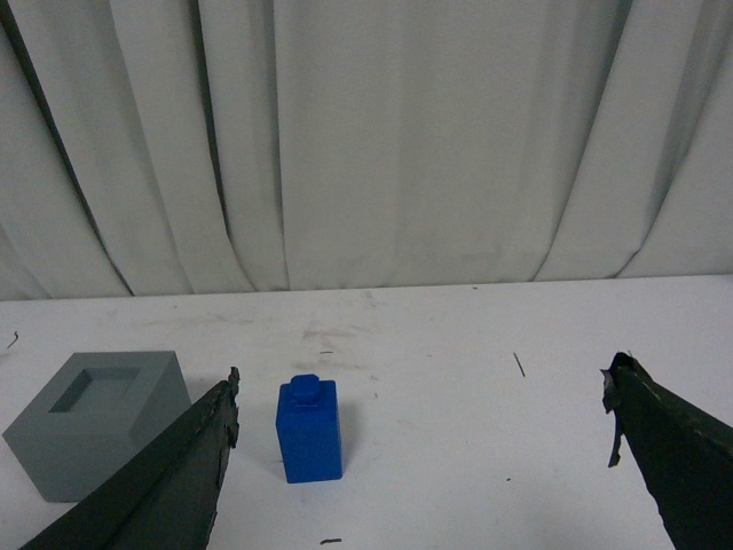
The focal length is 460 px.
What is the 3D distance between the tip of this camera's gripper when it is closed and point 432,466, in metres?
0.315

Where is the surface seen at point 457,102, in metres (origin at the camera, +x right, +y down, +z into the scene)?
(0.094, -0.185, 0.472)

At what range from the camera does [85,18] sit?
1.349 feet

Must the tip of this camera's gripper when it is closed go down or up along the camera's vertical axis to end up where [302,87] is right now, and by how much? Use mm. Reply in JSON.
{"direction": "up", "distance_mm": 213}

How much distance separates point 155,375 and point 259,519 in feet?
0.459

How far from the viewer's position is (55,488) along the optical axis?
1.141 feet

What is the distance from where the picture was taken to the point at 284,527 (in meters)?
0.337

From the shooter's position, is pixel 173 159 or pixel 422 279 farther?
pixel 422 279

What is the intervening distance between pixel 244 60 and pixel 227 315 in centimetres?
29.9

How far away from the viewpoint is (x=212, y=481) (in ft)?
0.286

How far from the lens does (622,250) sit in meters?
0.600

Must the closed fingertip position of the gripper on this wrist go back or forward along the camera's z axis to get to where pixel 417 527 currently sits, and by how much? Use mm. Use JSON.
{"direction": "forward", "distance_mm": 235}

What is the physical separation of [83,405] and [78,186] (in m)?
0.282

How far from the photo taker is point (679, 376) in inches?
18.48

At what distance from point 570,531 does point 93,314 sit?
0.581m

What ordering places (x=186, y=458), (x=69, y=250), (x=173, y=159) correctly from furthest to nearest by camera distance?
(x=69, y=250)
(x=173, y=159)
(x=186, y=458)

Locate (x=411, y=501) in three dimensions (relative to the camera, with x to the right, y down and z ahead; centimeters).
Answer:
(3.5, 17.2, 35.4)

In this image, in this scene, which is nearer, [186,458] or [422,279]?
[186,458]

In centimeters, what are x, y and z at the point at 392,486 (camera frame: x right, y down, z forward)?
(2.0, 16.6, 36.6)

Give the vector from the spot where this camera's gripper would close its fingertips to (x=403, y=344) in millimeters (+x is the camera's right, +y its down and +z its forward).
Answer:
(34, 50, 422)

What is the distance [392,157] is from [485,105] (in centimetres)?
11.0

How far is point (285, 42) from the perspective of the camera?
424 mm

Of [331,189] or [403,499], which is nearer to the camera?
[403,499]

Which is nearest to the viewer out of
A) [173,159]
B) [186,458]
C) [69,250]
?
[186,458]

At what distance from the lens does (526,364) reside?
1.603 feet

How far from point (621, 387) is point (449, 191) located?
45.8 cm

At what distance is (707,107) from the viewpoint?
0.484 metres
